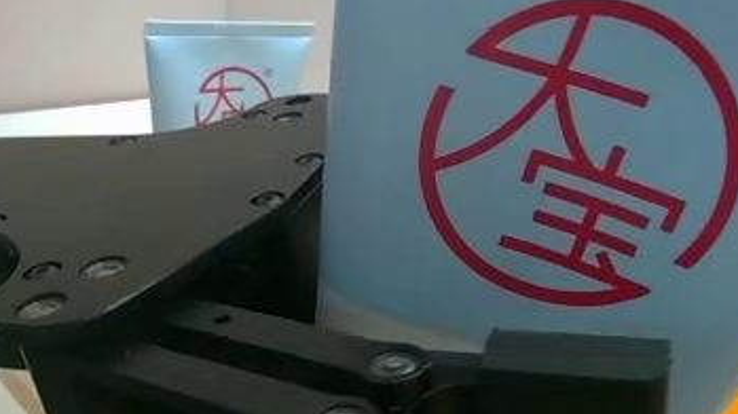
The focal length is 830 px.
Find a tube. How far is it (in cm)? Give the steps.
Pixel: (210, 68)
Edge pixels: (149, 74), (301, 74)
Apparent size = 301 - 149 = 152 px
Physical size ≈ 6.8 cm
Distance from the camera = focal length * physical size / apparent size = 830 * 6.8 / 152 = 37.1 cm
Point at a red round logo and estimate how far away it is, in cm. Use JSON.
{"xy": [601, 210], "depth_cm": 9.6}
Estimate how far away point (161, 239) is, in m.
0.110
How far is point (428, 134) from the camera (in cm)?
9.9
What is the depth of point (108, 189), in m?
0.130
